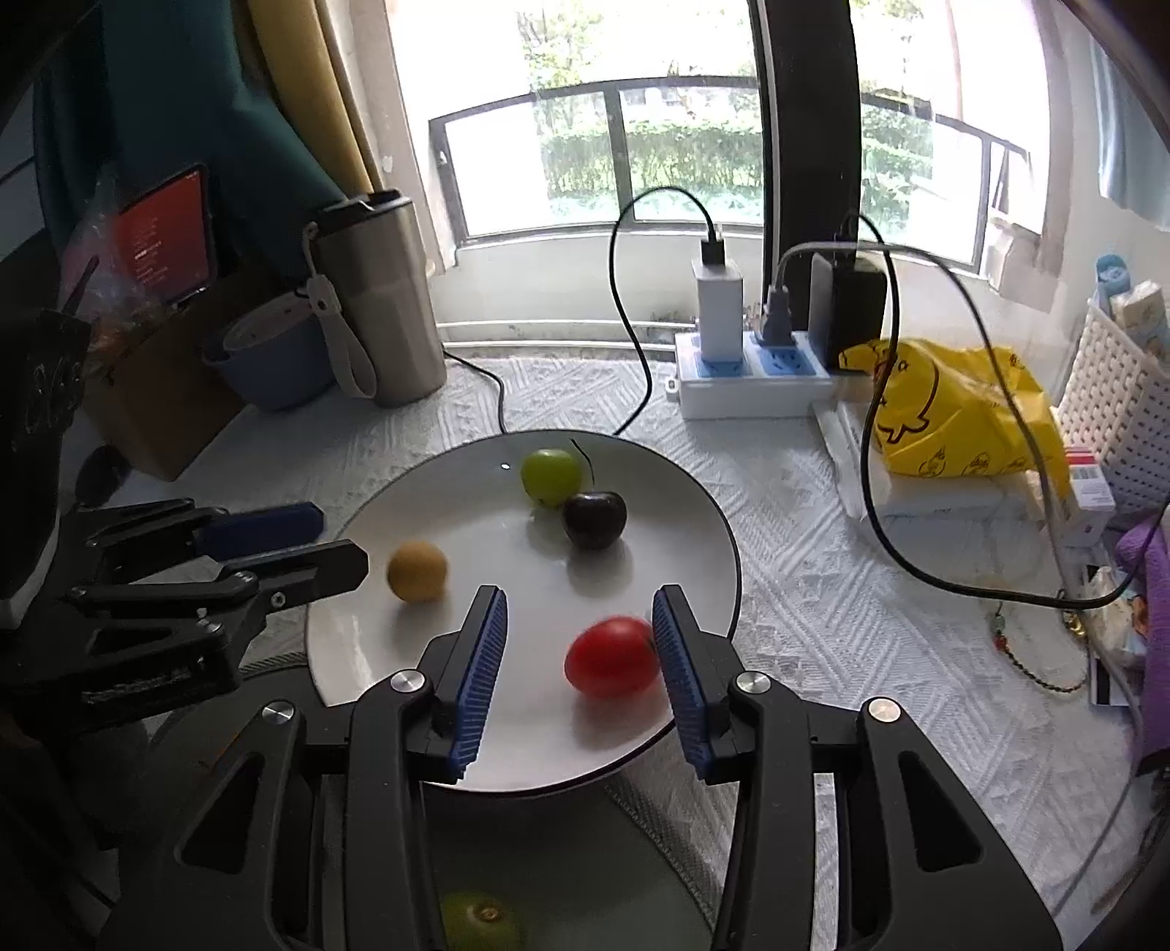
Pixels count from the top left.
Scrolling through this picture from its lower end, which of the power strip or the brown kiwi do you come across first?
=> the brown kiwi
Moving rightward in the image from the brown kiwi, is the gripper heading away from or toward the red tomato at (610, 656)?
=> toward
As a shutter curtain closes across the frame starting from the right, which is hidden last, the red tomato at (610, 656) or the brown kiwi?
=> the brown kiwi
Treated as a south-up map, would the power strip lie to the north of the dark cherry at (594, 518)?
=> no
